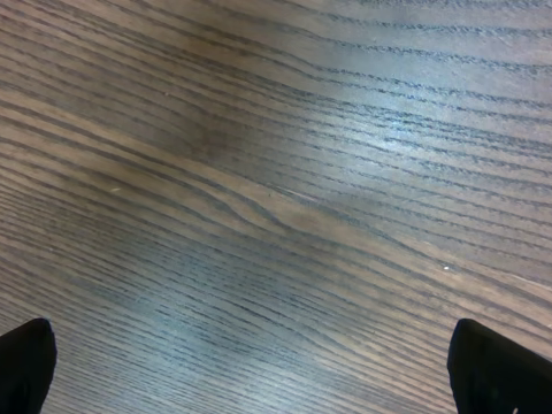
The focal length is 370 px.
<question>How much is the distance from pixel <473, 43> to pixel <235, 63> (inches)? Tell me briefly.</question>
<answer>The Euclidean distance from pixel <473, 43> to pixel <235, 63> measures 3.6 inches.</answer>
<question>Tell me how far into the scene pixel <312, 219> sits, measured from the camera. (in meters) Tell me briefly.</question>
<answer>The range from the camera to pixel <312, 219> is 0.165 meters.</answer>
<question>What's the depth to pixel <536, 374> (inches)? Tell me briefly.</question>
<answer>The z-distance from the camera to pixel <536, 374> is 2.7 inches.</answer>
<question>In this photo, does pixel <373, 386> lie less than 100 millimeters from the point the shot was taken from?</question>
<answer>no</answer>
